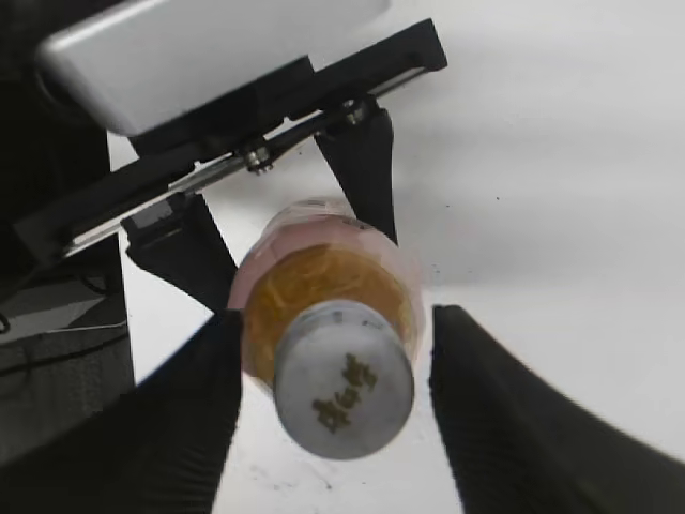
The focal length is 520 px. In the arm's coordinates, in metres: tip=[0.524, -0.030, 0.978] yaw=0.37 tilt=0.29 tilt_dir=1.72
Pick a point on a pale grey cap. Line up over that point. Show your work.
Pale grey cap: pixel (343, 380)
Going straight down, the gripper lands at: (340, 347)
Offset right in the image: about -0.001 m
Offset up in the image: about -0.002 m
Image right, in the arm's axes = (cos(yaw), sin(yaw)) = (cos(0.37), sin(0.37)) = (0.932, 0.362)
Image up, in the arm's axes = (-sin(yaw), cos(yaw)) = (-0.362, 0.932)
Move = offset right * image right + offset up * image up = -0.001 * (0.932, 0.362) + (-0.002) * (-0.362, 0.932) = (0.000, -0.002) m
Target = tip + move = (0.524, -0.030) + (0.000, -0.002) = (0.524, -0.032) m
Distance to move = sqrt(0.000^2 + (-0.002)^2) = 0.002 m
Lined up to begin with (within 0.02 m)? 0.002 < 0.02, so yes
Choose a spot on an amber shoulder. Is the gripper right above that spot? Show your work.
Amber shoulder: pixel (310, 284)
Going straight down, the gripper lands at: (340, 347)
Offset right in the image: about -0.006 m
Offset up in the image: about 0.010 m
Image right, in the arm's axes = (cos(yaw), sin(yaw)) = (cos(0.37), sin(0.37)) = (0.932, 0.362)
Image up, in the arm's axes = (-sin(yaw), cos(yaw)) = (-0.362, 0.932)
Move = offset right * image right + offset up * image up = -0.006 * (0.932, 0.362) + 0.010 * (-0.362, 0.932) = (-0.009, 0.007) m
Target = tip + move = (0.524, -0.030) + (-0.009, 0.007) = (0.515, -0.023) m
Distance to move = sqrt((-0.009)^2 + 0.007^2) = 0.011 m
Lined up (within 0.02 m)? 0.011 < 0.02, so yes
